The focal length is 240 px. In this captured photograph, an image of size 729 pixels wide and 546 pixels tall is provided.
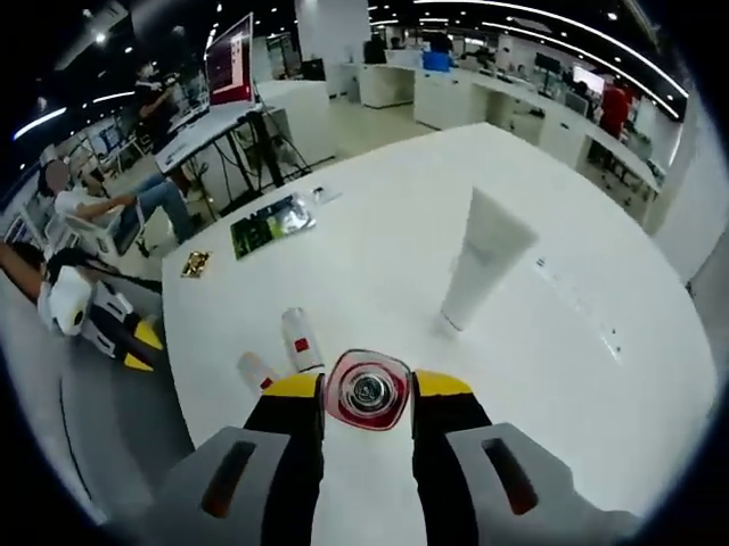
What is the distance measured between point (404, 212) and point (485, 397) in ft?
1.069

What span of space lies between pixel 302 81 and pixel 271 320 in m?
2.274

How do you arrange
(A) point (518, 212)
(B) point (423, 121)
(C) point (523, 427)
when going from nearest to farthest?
1. (C) point (523, 427)
2. (A) point (518, 212)
3. (B) point (423, 121)

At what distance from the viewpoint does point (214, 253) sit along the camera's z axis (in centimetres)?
39.4

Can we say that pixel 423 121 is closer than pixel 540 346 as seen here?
No

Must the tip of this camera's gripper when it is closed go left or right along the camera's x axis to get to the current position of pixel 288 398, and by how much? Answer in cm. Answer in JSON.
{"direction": "left", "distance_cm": 4.0}

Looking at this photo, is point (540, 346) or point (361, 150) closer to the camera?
point (540, 346)

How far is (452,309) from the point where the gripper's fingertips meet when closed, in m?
0.138

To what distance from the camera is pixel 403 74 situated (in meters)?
2.667

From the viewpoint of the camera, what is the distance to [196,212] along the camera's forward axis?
1.700 metres

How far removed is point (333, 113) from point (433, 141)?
3.165 m

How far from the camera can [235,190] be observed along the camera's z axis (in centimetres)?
160.2

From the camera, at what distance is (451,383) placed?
8.8cm

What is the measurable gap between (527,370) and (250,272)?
0.432 metres

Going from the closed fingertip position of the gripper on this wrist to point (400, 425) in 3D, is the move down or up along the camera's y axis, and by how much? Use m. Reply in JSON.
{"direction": "down", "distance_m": 0.115}

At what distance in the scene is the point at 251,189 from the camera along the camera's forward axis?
1558mm

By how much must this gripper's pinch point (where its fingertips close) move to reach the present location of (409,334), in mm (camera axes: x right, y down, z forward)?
(41, 26, 156)

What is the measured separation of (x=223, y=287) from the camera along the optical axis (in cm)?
34.4

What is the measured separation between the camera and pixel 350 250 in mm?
372

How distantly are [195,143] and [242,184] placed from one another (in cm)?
143.7

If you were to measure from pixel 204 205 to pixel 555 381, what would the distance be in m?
2.406

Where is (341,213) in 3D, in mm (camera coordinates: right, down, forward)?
(-47, -101, 429)

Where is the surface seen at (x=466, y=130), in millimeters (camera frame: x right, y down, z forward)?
(345, -481, 683)

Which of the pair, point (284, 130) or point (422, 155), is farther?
point (284, 130)

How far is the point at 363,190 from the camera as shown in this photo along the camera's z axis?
1.540 feet

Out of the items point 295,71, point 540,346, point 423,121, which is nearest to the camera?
point 540,346

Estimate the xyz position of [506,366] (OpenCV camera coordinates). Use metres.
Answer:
(0.173, 0.122, 0.244)
